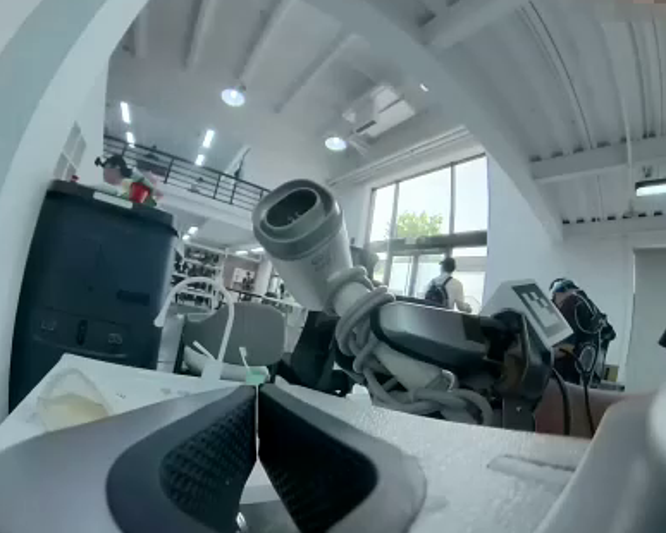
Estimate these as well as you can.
The photo places pixel (444, 202) at a depth of 19.3 feet.
The distance from the camera to pixel (463, 224) is 17.9 feet.
Looking through the camera, pixel (160, 109) is about 14.7 feet away.
